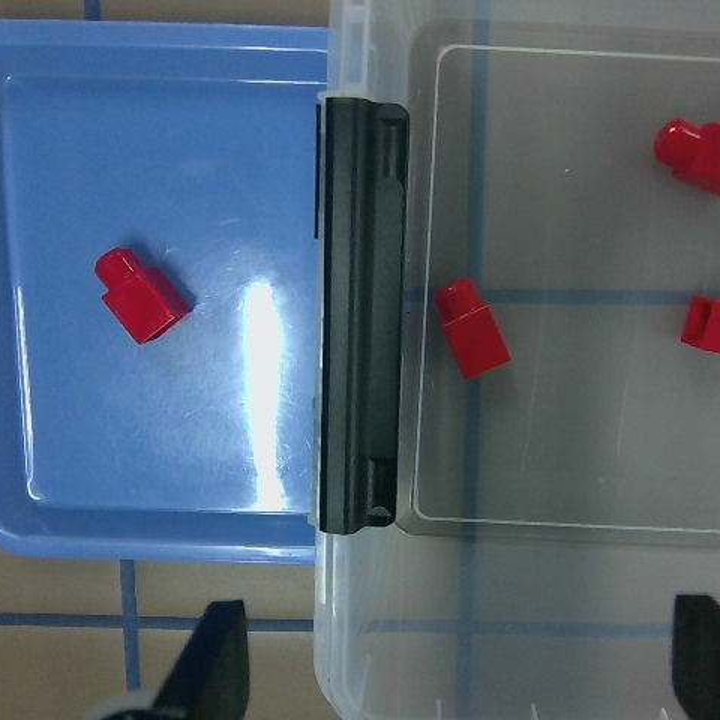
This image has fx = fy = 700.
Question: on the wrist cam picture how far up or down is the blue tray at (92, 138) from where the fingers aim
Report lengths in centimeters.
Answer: Nudge it 16.6 cm up.

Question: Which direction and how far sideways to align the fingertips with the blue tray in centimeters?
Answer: About 20.9 cm to the left.

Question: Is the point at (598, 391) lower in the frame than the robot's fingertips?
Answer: No.

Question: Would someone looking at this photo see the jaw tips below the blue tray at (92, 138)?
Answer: Yes.

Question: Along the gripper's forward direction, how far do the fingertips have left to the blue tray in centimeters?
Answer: Around 29.5 cm forward.

